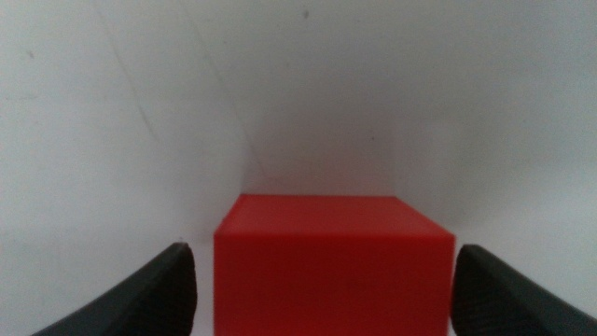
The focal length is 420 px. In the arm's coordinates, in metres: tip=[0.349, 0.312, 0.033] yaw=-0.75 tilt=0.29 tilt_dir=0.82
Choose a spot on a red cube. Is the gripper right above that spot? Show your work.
Red cube: pixel (332, 262)
Going straight down, the gripper lands at: (322, 279)
Gap right in the image: about 0.002 m
Gap up in the image: about 0.011 m
Image right, in the arm's axes = (cos(yaw), sin(yaw)) = (cos(-0.75), sin(-0.75)) = (0.732, -0.682)
Image up, in the arm's axes = (-sin(yaw), cos(yaw)) = (0.682, 0.732)
Move = gap right * image right + gap up * image up = 0.002 * (0.732, -0.682) + 0.011 * (0.682, 0.732) = (0.009, 0.007) m
Target = tip + move = (0.349, 0.312) + (0.009, 0.007) = (0.358, 0.319) m
Distance to move = sqrt(0.009^2 + 0.007^2) = 0.011 m
Lined up (within 0.02 m)? 0.011 < 0.02, so yes
